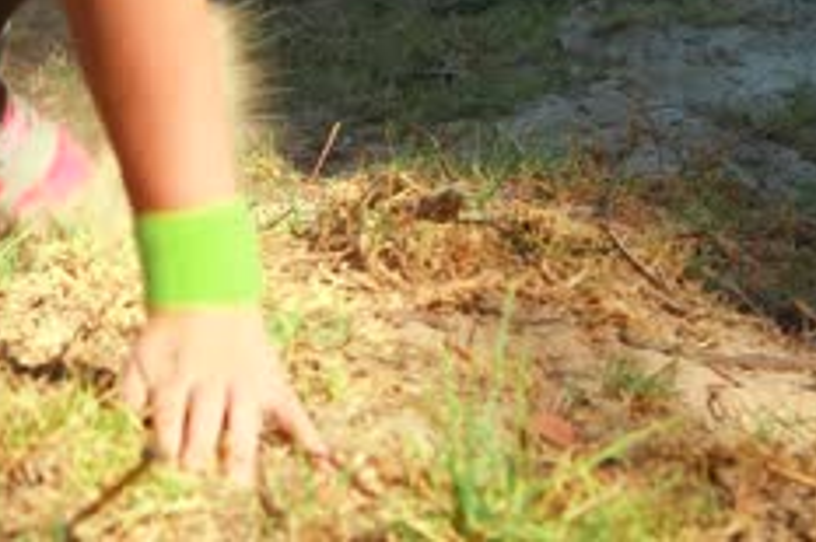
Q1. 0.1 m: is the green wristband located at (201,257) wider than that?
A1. No

